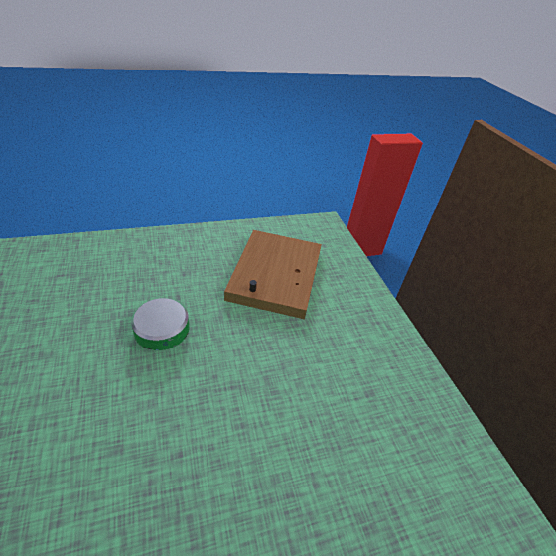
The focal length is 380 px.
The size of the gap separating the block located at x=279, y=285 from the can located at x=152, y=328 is 8 cm.
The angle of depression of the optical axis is 43°.
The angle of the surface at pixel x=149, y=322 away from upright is 90°.
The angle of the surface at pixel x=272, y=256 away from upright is 90°.
